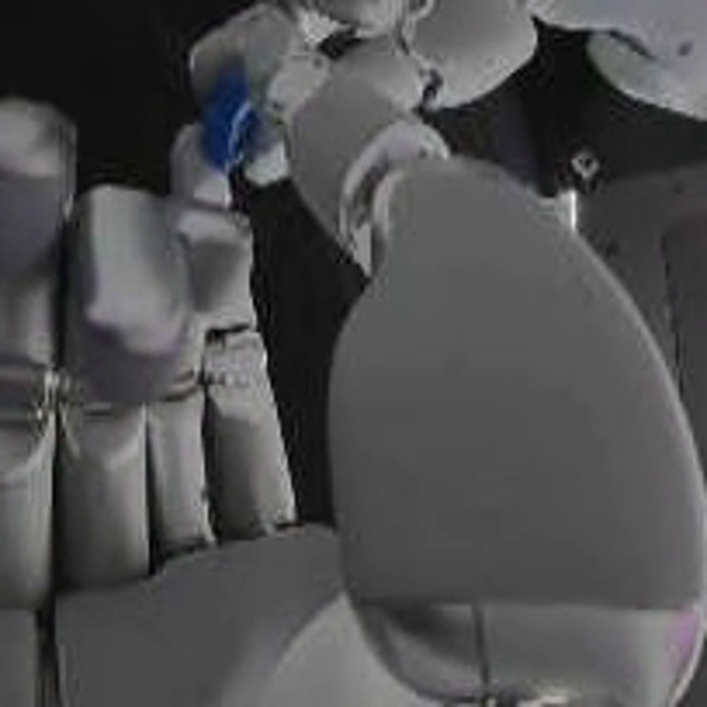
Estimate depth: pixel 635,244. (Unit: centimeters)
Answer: Roughly 240.6 centimeters
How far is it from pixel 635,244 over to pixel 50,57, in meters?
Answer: Roughly 2.790 meters
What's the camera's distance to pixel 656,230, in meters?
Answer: Roughly 2.383 meters
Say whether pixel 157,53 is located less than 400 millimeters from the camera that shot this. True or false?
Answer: False
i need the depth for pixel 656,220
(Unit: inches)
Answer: Roughly 95.4 inches
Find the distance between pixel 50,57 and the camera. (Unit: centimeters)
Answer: Roughly 55.5 centimeters
